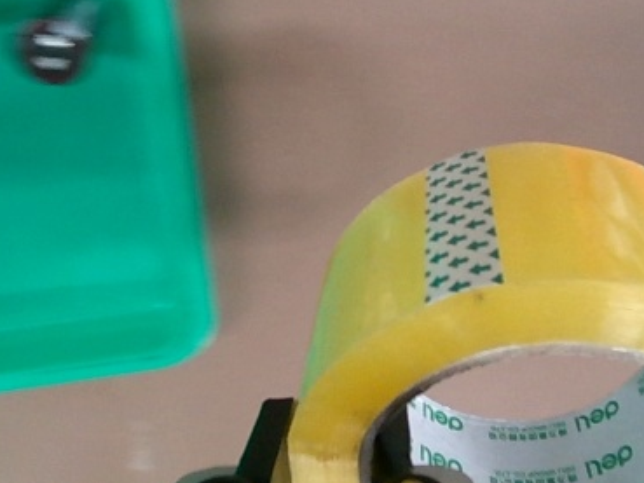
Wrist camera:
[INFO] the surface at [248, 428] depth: 0.508 metres
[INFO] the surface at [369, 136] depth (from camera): 0.389 metres
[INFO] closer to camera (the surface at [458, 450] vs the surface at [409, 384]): The surface at [409, 384]
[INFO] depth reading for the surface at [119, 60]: 0.342 metres
